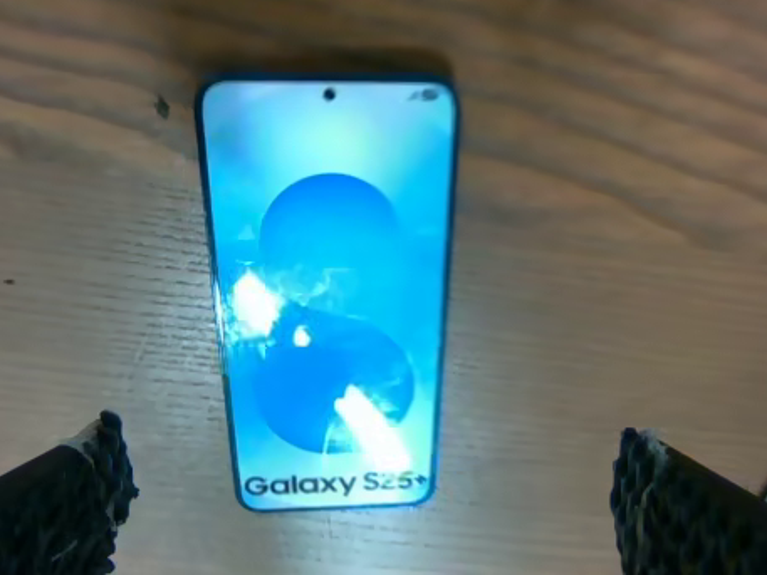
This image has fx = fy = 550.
| lateral gap from the fingertips to the lit phone located at [328, 290] | 15 millimetres left |
| the lit phone located at [328, 290] offset from fingertips along pointing direction | 81 millimetres |
